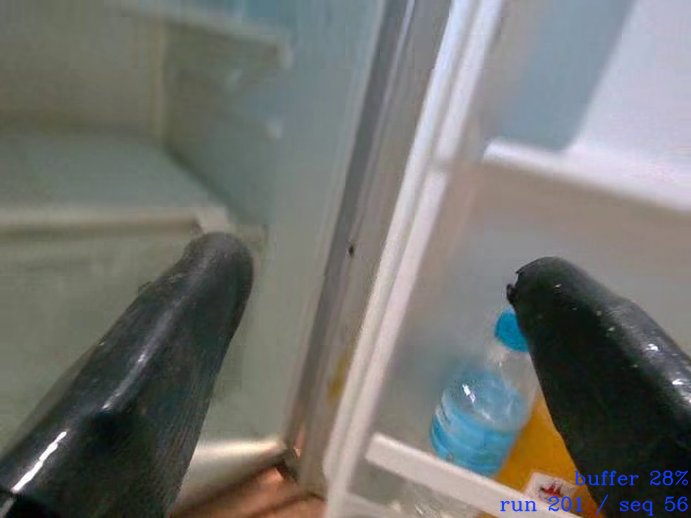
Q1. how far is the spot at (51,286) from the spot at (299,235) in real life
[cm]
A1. approx. 20.2 centimetres

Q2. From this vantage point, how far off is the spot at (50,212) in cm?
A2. approx. 30.4 centimetres

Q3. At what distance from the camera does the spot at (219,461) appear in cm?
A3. approx. 43.3 centimetres

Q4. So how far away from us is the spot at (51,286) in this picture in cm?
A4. approx. 33.2 centimetres

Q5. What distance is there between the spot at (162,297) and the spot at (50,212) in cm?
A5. approx. 29.7 centimetres

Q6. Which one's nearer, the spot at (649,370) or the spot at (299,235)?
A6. the spot at (649,370)

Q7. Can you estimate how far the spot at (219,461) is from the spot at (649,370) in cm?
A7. approx. 45.1 centimetres

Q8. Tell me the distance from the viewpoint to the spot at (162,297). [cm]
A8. approx. 6.9 centimetres

